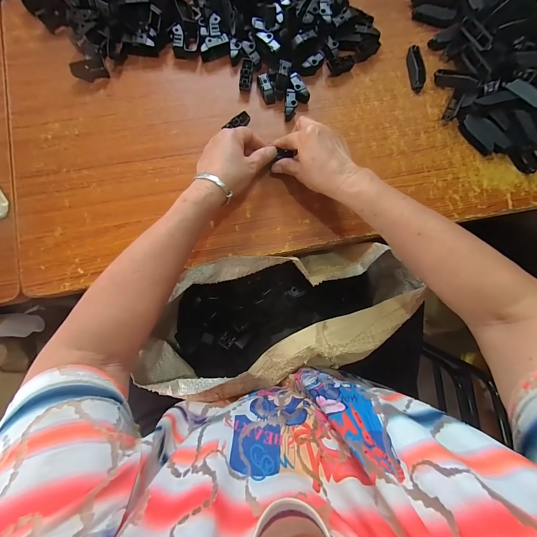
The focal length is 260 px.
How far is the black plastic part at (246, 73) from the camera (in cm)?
42.7
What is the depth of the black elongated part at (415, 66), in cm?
44.3
